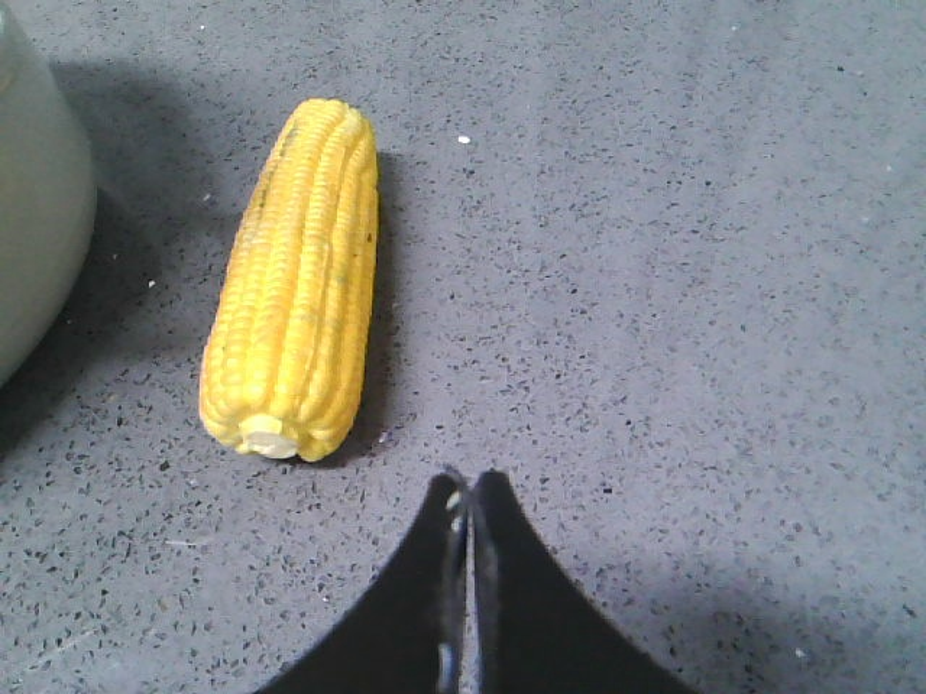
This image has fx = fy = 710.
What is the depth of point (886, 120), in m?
0.33
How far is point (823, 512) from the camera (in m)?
0.22
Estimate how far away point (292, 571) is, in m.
0.22
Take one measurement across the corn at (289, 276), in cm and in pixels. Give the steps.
True size ≈ 4.9 cm
Edges: (227, 268), (372, 288)
Apparent size = sqrt((372 - 227)^2 + (288 - 268)^2) = 146 px
